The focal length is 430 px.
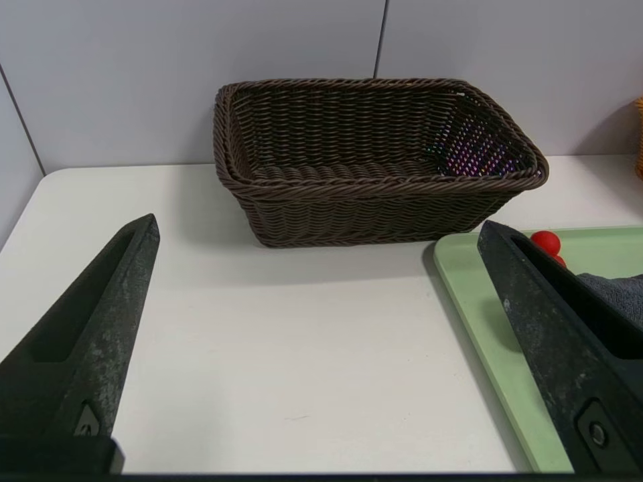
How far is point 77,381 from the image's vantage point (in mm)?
68

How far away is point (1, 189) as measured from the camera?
41.5cm

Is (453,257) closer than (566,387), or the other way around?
(566,387)

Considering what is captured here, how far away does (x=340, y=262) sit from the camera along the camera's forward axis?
428 mm

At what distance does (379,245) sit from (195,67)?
275mm

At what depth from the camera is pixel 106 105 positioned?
0.47 meters

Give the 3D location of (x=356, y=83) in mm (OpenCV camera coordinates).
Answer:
(38, -177, 489)

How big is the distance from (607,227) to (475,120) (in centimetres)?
17.8

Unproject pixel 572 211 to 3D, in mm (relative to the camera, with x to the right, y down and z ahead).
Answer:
(289, -34, 523)

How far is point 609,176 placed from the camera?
0.59 meters

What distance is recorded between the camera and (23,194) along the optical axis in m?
0.46

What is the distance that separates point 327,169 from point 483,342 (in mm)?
268

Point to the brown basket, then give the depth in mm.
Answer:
(379, 207), 393 mm

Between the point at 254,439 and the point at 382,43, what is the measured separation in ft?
1.35

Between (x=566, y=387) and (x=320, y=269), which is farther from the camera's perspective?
(x=320, y=269)

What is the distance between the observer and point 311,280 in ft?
1.33

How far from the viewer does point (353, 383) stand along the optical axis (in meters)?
0.33

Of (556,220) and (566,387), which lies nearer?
(566,387)
